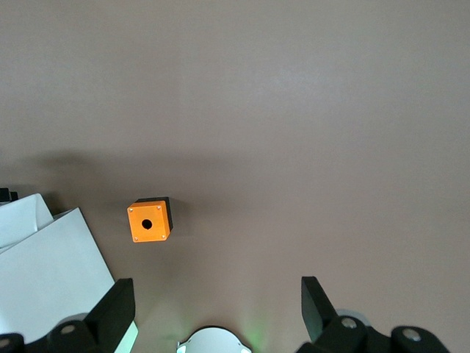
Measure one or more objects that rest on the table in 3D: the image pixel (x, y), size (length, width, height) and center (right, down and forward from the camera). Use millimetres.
- orange cube: [150, 219]; [85, 80, 62]; [-178, 88, 621] mm

